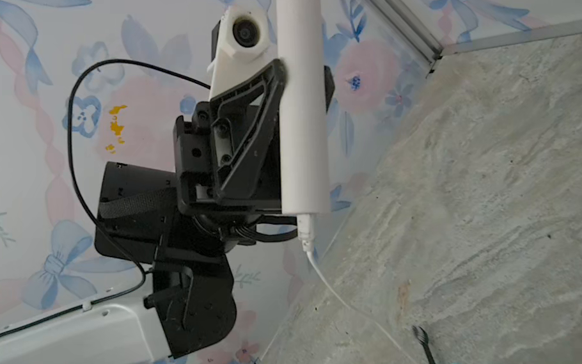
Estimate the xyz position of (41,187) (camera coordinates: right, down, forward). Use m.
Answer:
(-0.381, 0.008, 0.611)

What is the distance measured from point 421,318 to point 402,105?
452 mm

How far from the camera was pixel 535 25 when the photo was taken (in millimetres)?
686

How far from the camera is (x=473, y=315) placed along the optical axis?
504 mm

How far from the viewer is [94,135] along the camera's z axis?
636 mm

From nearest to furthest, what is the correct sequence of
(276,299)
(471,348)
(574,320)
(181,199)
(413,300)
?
(181,199) → (574,320) → (471,348) → (413,300) → (276,299)

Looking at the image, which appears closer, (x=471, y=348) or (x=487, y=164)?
(x=471, y=348)

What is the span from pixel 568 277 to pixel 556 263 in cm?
1.9

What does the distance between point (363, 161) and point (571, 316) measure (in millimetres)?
471

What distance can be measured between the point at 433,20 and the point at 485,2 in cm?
12.1

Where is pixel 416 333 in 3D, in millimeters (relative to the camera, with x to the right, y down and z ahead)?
(141, 164, 522)

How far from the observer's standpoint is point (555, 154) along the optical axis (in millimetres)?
538

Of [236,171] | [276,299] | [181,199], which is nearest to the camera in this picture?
[236,171]

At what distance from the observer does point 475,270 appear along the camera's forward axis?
0.53 meters

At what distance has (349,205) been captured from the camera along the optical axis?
852mm

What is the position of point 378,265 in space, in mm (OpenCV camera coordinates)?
(124, 114, 655)

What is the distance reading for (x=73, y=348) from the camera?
0.33 metres

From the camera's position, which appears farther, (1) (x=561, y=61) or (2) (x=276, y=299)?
(2) (x=276, y=299)

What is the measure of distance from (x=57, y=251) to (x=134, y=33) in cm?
34.1

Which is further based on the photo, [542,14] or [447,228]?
[542,14]

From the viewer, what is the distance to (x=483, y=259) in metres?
0.53

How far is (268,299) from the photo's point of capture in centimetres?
81.3

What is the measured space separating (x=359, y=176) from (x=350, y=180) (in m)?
0.02
